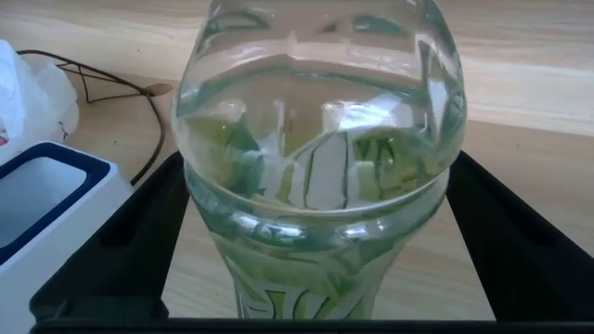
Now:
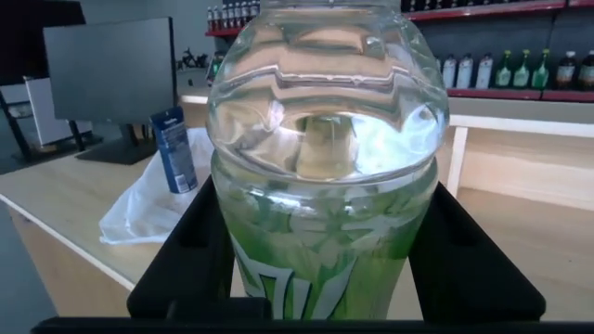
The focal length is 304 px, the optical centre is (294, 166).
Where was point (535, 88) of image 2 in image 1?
out of view
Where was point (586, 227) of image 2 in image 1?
[564, 163]
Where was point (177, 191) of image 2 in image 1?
out of view
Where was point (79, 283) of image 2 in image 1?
out of view
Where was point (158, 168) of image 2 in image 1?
out of view
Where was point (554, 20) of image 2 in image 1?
out of view
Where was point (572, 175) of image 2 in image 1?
[548, 80]
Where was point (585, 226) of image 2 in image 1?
[562, 162]
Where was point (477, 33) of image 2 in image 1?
out of view
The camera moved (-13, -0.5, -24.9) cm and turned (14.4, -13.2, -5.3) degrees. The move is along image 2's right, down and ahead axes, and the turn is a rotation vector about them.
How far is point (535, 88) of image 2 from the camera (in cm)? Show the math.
Same point in image 1: out of view, so can't triangulate
Estimated depth ≈ 151.1 cm
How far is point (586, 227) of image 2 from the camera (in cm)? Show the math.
Same point in image 1: (564, 163)
Lens distortion: small
Without the rotation = (564, 163) rotated by (-14.4, 13.2, 5.3) degrees = (740, 291)
Parallax in x = 740 - 586 = 154 px
Pixels from centre = 740 - 294 = 446 px
Depth = (focal length × move right - pixels from centre × move ahead) / parallax = (304 × (-13) - 446 × (-24.9)) / 154 = (-3952 - (-11105.4)) / 154 = 7153.4 / 154 = 46.5 cm
